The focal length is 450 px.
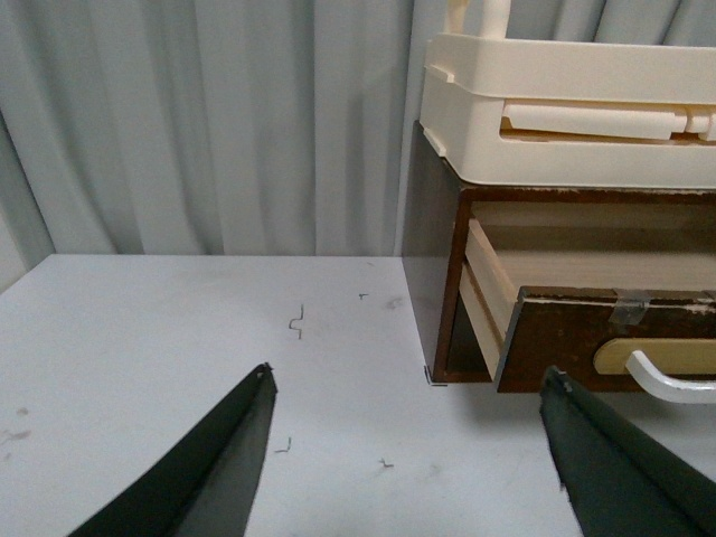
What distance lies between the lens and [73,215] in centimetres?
65.5

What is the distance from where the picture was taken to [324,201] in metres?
0.653

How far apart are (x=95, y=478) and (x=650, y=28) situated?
30.47 inches

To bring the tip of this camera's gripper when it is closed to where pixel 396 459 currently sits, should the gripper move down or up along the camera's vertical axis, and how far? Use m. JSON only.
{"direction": "down", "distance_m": 0.139}

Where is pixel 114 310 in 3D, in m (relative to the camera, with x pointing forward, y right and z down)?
(0.575, -0.315, 0.046)

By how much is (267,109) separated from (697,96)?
458 millimetres

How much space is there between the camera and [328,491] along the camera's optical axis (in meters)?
0.361

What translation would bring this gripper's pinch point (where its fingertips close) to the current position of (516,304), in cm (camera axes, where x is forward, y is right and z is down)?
(16.1, 8.4, -0.4)

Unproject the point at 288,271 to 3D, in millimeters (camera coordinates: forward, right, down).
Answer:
(664, -104, -6)

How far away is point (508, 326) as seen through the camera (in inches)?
10.76

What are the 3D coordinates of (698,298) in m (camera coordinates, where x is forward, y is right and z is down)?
(0.256, 0.197, 0.013)

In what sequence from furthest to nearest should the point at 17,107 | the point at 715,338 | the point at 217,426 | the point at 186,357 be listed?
the point at 17,107, the point at 186,357, the point at 715,338, the point at 217,426

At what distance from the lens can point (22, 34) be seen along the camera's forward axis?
523 millimetres

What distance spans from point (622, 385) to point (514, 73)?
0.227 metres

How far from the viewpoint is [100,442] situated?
1.317ft

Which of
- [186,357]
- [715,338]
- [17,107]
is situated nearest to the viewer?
[715,338]

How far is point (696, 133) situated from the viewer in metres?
0.351

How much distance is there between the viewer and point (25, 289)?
2.001ft

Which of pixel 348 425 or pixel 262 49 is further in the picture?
pixel 262 49

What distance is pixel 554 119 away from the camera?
33.5 cm

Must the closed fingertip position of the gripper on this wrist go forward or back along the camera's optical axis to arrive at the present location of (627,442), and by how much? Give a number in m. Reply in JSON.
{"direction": "back", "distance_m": 0.026}

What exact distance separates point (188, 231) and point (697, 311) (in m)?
0.622

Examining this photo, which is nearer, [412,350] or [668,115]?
[668,115]

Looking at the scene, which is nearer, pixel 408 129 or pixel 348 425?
pixel 348 425

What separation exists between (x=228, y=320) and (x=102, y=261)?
10.59 inches

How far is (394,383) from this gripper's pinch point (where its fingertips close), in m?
0.379

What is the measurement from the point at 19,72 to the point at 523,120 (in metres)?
0.592
